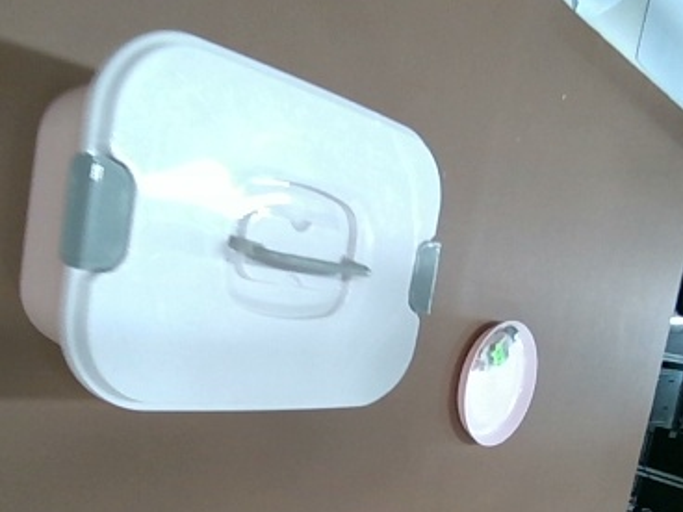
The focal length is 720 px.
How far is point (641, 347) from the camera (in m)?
1.396
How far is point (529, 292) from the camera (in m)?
1.059
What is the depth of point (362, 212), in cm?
56.9
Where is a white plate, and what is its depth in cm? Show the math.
Pixel: (500, 368)
Endpoints: (485, 444), (509, 321)
Size in pixels = sqrt((509 - 485)^2 + (444 - 321)^2) = 125 px
Real size: about 18.0 cm
Distance = focal length * real size / size in pixels = 720 * 18.0 / 125 = 103.7 cm
